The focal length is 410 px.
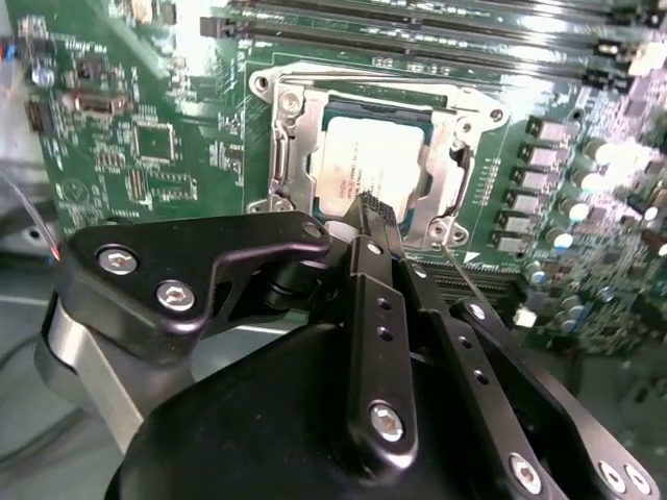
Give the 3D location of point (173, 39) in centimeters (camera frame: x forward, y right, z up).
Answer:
(15.5, -6.0, 7.9)

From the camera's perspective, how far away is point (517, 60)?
0.152 m

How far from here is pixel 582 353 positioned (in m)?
0.226

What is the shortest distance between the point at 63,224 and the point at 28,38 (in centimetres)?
8.5

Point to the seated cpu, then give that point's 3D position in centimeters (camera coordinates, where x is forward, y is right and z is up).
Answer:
[370, 151], at (16.6, 1.5, 3.9)

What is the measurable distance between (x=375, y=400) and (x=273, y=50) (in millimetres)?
136

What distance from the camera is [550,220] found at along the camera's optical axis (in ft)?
0.613

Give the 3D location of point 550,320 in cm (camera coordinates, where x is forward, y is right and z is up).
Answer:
(21.5, 11.5, -3.8)

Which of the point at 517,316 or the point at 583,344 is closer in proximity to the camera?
the point at 517,316

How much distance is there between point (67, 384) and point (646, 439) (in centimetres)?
22.0

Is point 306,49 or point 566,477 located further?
point 306,49

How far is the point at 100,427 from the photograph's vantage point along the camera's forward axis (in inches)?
6.27

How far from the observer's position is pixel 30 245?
8.85 inches

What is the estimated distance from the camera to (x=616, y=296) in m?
0.207

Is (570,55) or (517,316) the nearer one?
(570,55)

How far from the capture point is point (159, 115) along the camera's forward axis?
0.557 ft

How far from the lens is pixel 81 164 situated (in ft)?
0.598

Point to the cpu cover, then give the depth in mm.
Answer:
(280,155), 171 mm

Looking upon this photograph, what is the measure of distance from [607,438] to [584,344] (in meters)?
0.157
